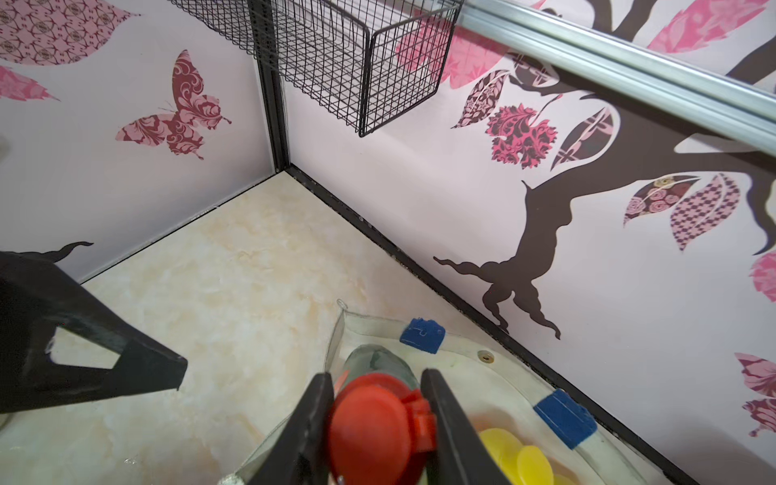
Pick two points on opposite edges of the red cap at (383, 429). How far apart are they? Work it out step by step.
Real size ≈ 2.8 cm
Edge pixels: (329, 429), (435, 429)
Apparent size = 435 - 329 = 106 px
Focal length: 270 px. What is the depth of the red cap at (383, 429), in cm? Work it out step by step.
Depth = focal length * real size / apparent size = 270 * 2.8 / 106 = 7.1 cm
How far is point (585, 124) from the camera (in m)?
0.307
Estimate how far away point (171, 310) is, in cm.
45.2
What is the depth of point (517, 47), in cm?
27.6
